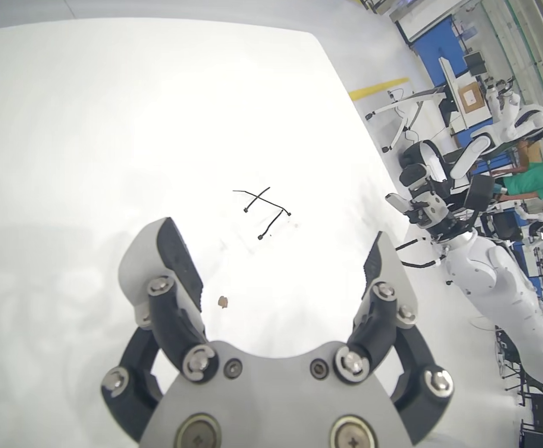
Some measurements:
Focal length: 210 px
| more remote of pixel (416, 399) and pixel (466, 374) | pixel (466, 374) |
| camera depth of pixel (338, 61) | 207 cm |
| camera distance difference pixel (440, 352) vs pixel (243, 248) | 175 cm |
